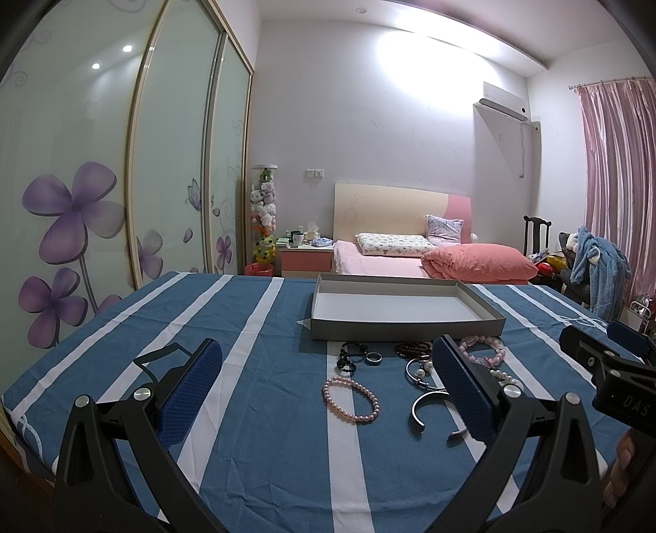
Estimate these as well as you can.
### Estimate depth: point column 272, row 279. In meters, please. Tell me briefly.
From the viewpoint of this photo, point column 272, row 279 is 0.587 meters away.

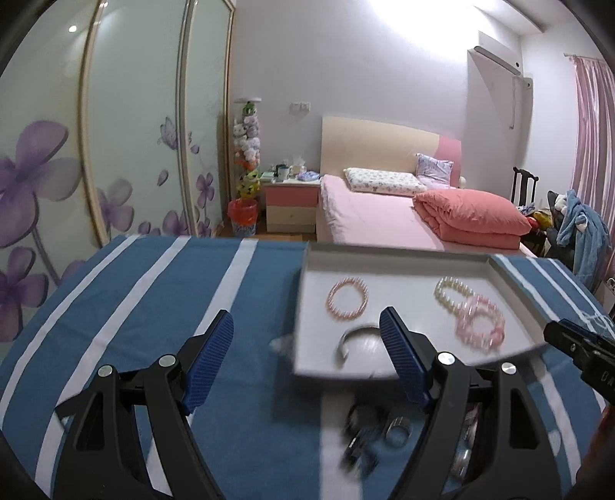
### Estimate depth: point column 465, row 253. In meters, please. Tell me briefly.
From the viewpoint of this photo, point column 465, row 253 is 0.330 meters away.

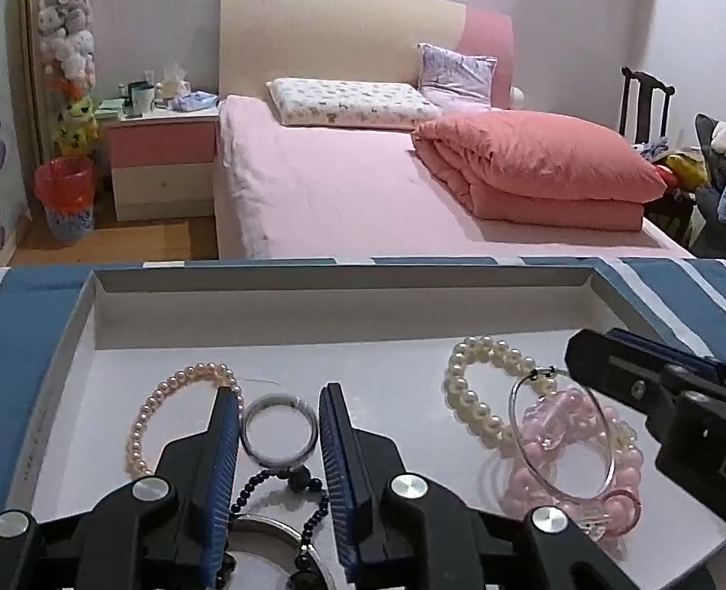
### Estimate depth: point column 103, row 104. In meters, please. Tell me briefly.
From the viewpoint of this photo, point column 103, row 104 is 1.555 meters away.

